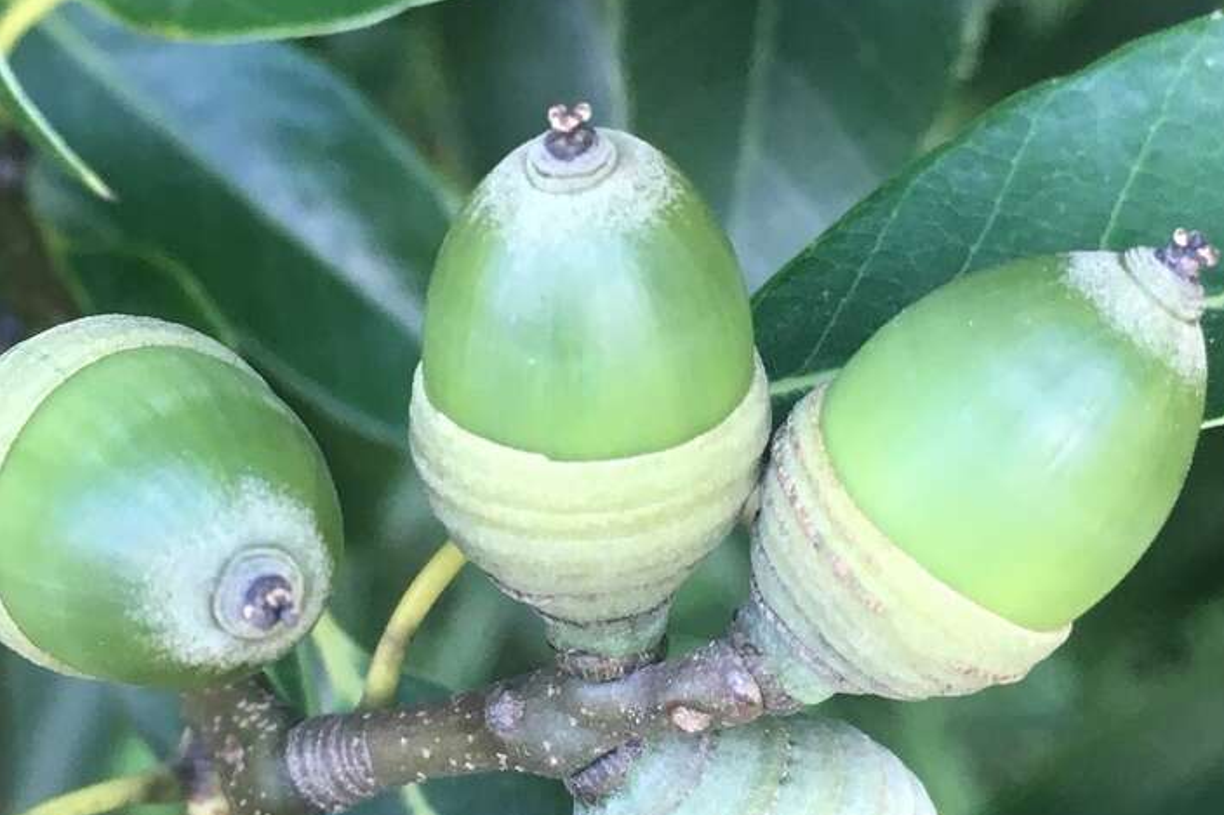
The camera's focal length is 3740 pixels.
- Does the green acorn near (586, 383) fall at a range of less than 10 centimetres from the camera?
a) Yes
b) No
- b)
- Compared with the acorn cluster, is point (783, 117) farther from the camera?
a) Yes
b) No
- a)
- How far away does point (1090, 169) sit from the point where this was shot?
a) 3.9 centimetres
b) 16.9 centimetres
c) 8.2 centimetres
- b)
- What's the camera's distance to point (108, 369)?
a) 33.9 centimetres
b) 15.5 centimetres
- b)
